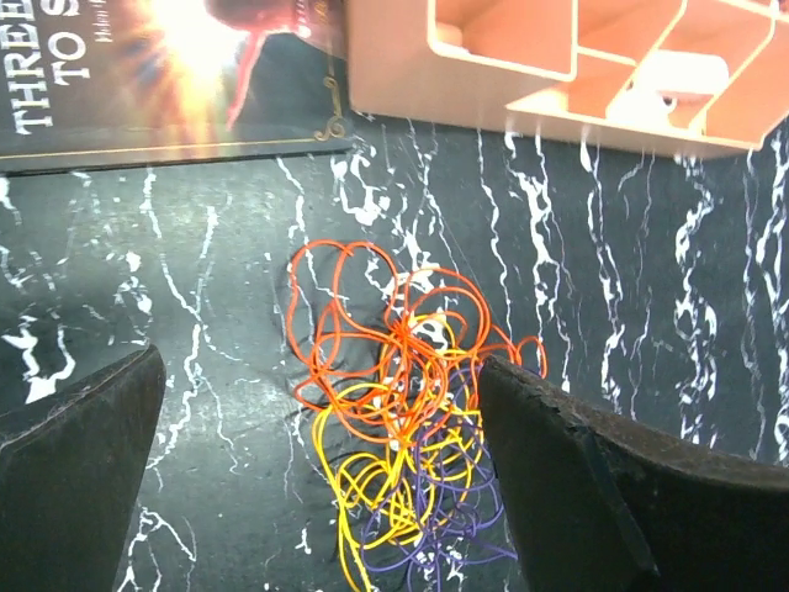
**To get the dark book at (x=41, y=85) centred in the shot as soon as possible, should the camera turn left or right?**
left

**Panning which way, left or right, would carry the peach slotted organizer at (x=662, y=77) out of view before it ever reaches the centre?**
left

